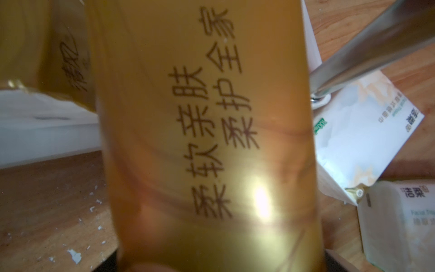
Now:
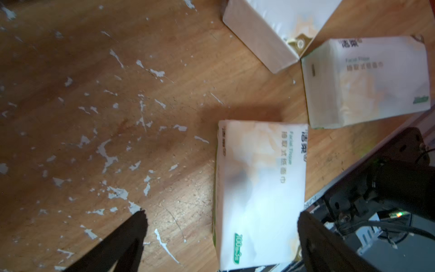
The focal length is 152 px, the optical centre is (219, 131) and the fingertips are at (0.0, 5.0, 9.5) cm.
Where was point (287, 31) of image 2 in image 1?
[345, 180]
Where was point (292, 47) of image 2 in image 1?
[349, 193]
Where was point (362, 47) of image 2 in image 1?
[429, 198]
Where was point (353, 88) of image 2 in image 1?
[423, 245]
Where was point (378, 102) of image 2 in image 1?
out of view
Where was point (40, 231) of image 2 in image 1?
out of view
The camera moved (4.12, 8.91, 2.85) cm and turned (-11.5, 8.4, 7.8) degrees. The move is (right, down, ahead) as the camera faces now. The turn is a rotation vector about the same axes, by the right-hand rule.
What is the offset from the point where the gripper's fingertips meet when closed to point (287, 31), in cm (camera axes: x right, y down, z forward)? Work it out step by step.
Match in image 1: (345, 180)
Lens distortion: small, but non-square pixels can throw off triangulation
Depth: about 15.0 cm
Right of the camera: about 6.7 cm
Down from the camera: about -9.2 cm
Offset = (right, down, depth) - fingertips = (6.7, -9.2, 15.0) - (0.0, 5.0, 9.5) = (6.7, -14.2, 5.5) cm
Is that point where the fingertips would close? no
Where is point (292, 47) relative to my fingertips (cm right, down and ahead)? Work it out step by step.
Match in image 1: (349, 193)
Lens distortion: small, but non-square pixels can throw off triangulation
Depth: about 15.3 cm
Right of the camera: about 7.3 cm
Down from the camera: about -8.0 cm
Offset = (right, down, depth) - fingertips = (7.3, -8.0, 15.3) - (0.0, 5.0, 9.5) = (7.3, -13.0, 5.8) cm
Is that point where the fingertips would close? no
